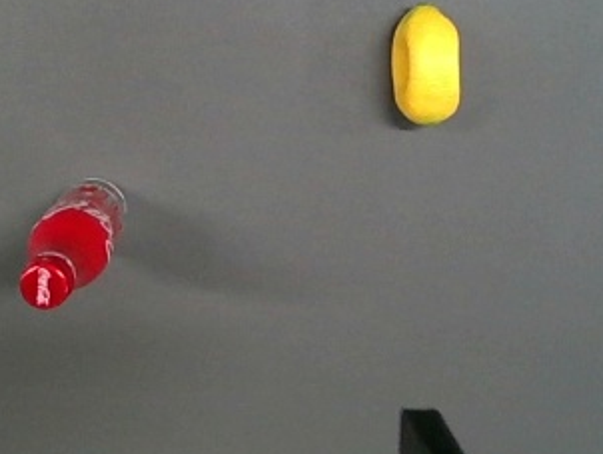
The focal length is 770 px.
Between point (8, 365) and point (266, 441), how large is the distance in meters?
0.221

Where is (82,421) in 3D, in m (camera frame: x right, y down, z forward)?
(-0.181, 0.159, 0.631)

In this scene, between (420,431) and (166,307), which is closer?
(420,431)

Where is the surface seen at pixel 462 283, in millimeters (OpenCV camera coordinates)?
(127, 43, 643)

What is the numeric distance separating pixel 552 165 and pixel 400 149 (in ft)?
0.399

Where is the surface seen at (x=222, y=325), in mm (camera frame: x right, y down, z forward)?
(-65, 78, 626)

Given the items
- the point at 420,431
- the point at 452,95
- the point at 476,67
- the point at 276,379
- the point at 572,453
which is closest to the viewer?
the point at 420,431

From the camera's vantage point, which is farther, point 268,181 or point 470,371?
point 470,371

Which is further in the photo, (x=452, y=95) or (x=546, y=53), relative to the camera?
(x=546, y=53)

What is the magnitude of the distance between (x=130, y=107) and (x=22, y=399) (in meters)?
0.256

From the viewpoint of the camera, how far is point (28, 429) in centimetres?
62.8

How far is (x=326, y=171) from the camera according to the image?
0.607 m

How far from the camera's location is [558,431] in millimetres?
685

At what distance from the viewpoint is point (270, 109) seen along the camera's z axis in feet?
1.935

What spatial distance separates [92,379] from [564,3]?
474 millimetres

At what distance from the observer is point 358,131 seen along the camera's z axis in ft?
1.977

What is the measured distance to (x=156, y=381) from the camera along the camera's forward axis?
0.631 meters

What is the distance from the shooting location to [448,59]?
21.47 inches

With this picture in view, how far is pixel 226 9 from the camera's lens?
0.568 metres

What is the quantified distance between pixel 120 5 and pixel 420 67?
0.738 ft

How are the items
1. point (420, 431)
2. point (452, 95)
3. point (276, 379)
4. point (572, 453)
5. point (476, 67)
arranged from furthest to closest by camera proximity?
point (572, 453), point (276, 379), point (476, 67), point (452, 95), point (420, 431)

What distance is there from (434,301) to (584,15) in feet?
0.822

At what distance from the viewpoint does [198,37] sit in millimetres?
570
